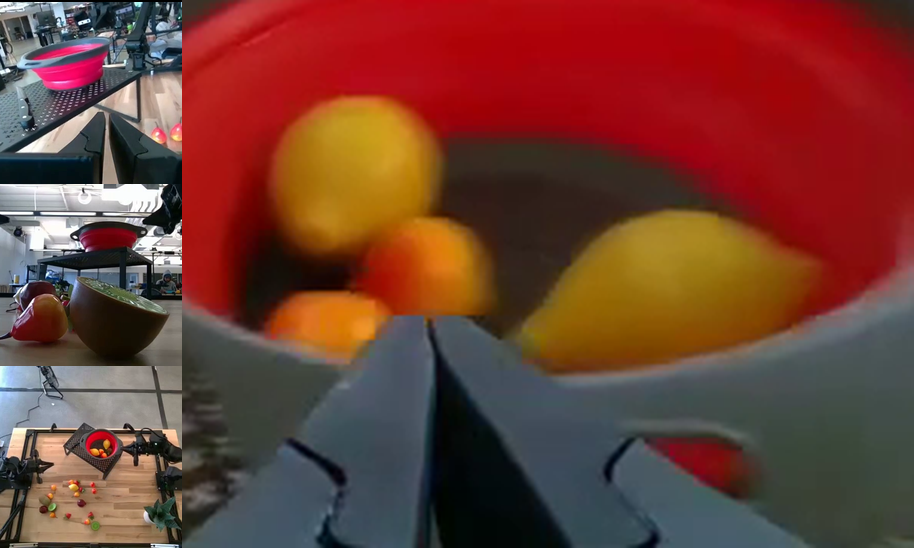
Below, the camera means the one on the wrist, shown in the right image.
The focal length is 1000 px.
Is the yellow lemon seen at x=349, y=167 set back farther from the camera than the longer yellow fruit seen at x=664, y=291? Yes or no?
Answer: yes
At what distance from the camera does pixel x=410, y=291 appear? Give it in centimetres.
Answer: 23.3 cm
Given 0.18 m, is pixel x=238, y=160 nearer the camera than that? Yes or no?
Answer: no
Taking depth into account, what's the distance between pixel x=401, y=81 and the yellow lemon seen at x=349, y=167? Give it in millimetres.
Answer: 56 mm
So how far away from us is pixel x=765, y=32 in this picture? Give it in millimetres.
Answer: 262 mm
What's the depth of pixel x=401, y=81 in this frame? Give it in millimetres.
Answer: 290 mm
